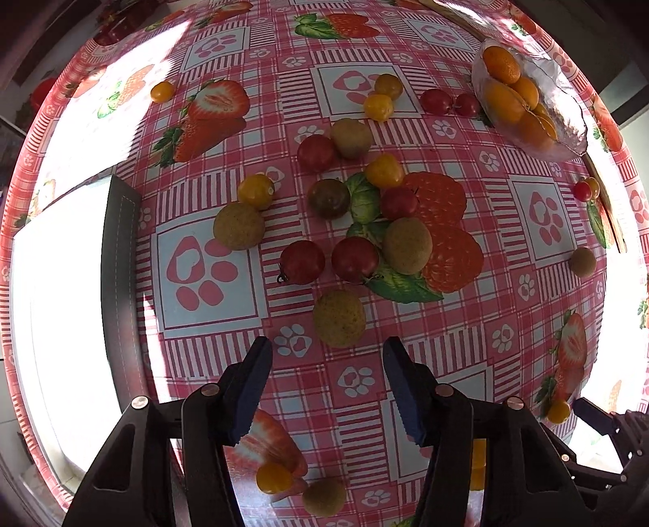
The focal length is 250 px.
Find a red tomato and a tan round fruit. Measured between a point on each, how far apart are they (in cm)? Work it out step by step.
Red tomato: pixel (302, 262), depth: about 11.5 cm
Tan round fruit: pixel (339, 318), depth: about 11.6 cm
Gap in the image plane: about 3.1 cm
Depth gap = 11.6 - 11.5 = 0.1 cm
Distance = sqrt(gap in the image plane^2 + depth gap^2) = sqrt(3.1^2 + 0.1^2) = 3.1 cm
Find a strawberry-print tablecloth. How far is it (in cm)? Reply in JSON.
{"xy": [467, 357], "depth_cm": 12.9}
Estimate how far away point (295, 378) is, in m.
0.124
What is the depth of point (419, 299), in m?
0.131
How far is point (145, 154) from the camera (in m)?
0.133
